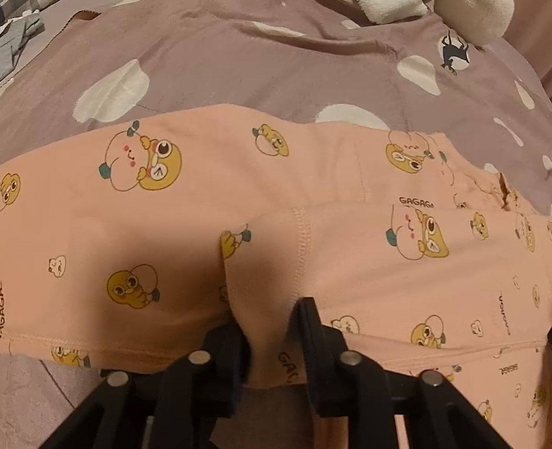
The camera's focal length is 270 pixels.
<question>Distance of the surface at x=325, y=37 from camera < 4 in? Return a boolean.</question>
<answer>false</answer>
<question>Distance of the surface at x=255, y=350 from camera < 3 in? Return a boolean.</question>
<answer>false</answer>
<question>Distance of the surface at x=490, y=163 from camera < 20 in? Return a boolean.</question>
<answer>true</answer>
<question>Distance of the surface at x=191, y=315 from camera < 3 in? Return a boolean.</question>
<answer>false</answer>
